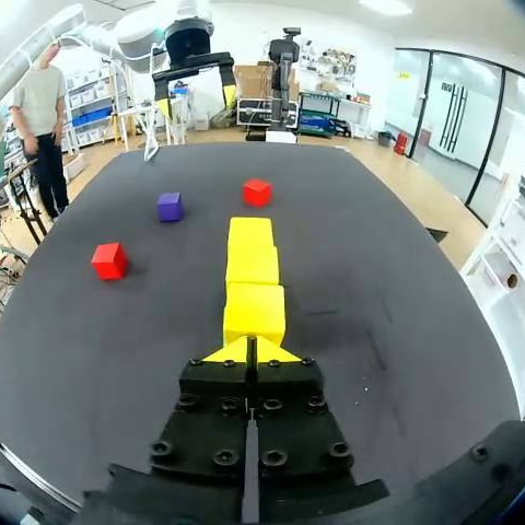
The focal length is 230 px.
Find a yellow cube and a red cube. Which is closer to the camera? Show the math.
Yellow cube: pixel (255, 311), depth ~ 11.4 cm
Red cube: pixel (108, 261), depth ~ 20.9 cm
Comparison: 11.4 < 20.9
Closer: yellow cube
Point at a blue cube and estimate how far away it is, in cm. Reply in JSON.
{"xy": [170, 208], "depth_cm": 29.6}
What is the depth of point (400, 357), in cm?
17.8
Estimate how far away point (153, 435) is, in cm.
12.1
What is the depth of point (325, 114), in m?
3.456
